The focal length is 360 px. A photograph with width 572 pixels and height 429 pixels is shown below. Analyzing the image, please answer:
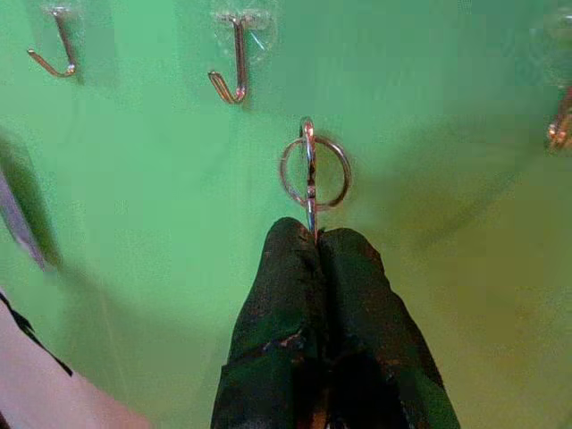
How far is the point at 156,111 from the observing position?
5.57 inches

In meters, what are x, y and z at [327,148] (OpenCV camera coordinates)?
(0.013, -0.019, 0.112)

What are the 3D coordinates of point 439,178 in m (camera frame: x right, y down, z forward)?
(0.043, -0.009, 0.100)

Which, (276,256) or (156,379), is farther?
(156,379)

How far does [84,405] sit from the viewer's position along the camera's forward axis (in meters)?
0.35

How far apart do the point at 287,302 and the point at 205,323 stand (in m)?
0.14

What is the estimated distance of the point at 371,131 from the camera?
104 mm

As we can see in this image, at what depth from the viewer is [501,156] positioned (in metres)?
0.09

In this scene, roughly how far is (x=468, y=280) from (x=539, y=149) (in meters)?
0.04

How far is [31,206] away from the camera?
0.23 m

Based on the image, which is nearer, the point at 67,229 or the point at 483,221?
the point at 483,221

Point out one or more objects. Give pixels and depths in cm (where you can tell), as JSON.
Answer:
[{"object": "key ring", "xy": [314, 173]}, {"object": "hook", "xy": [239, 63], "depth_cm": 11.3}]

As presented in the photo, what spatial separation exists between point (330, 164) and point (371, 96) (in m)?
0.02

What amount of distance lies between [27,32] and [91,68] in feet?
0.13

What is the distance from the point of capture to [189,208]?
0.15 m

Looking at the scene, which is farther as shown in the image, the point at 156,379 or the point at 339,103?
the point at 156,379

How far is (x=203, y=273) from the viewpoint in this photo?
0.17 meters

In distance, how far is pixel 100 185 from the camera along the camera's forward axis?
0.594 feet
